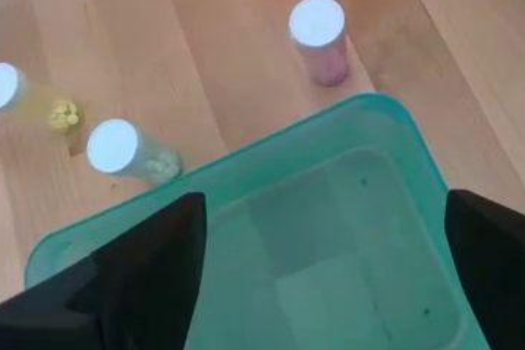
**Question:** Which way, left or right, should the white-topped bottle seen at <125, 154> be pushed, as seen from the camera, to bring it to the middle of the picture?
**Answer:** Right

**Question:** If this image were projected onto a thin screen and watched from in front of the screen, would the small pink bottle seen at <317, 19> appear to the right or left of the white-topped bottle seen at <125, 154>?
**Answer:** Right

